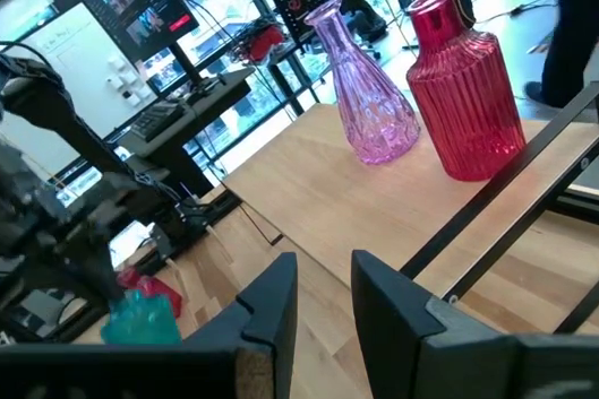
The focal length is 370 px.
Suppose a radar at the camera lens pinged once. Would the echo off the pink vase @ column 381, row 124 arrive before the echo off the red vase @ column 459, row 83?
no
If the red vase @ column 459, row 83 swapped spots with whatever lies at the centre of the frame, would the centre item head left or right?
right
